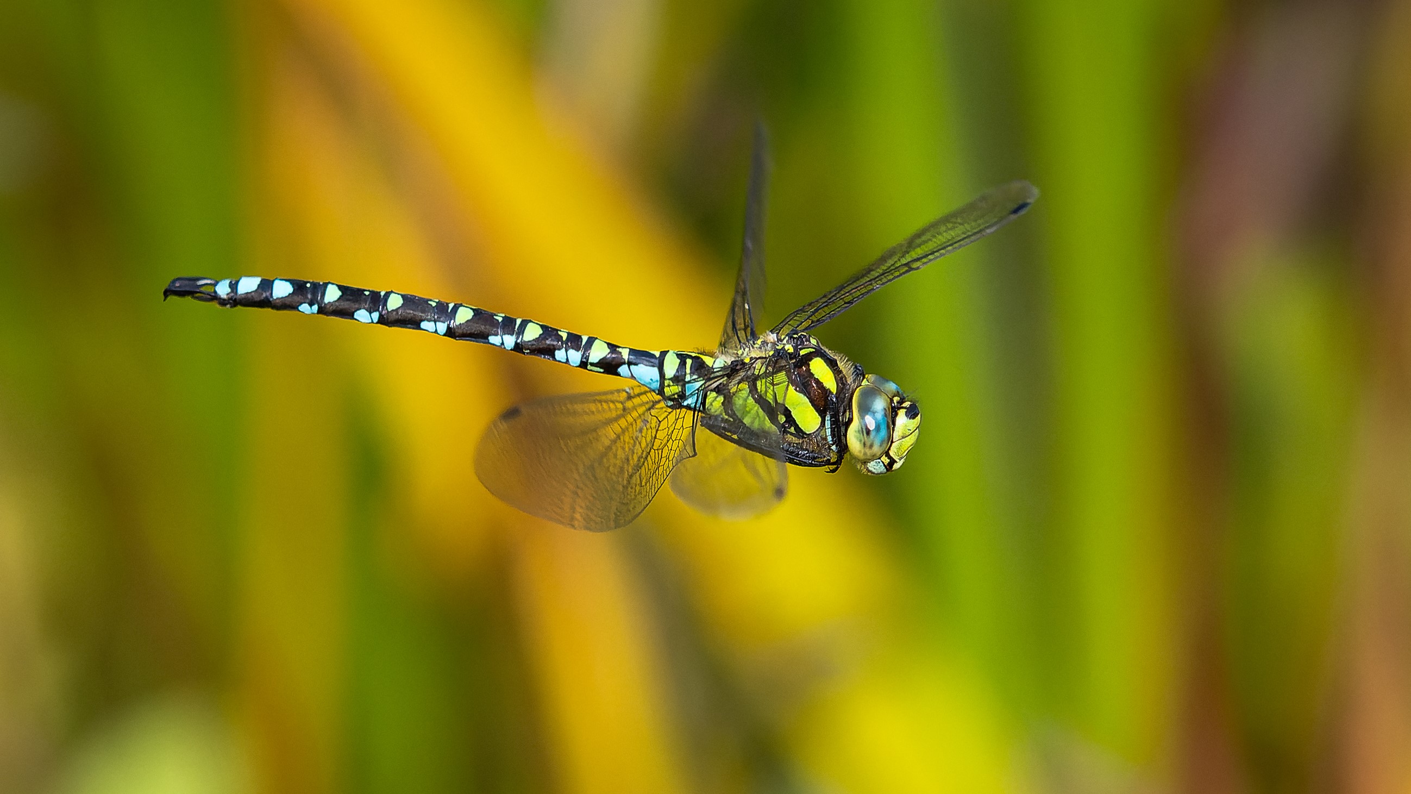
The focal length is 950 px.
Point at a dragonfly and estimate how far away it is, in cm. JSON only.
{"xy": [670, 391], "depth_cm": 9.0}
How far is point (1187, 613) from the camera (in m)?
0.114
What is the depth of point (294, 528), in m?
0.110
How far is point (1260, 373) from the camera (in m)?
0.121
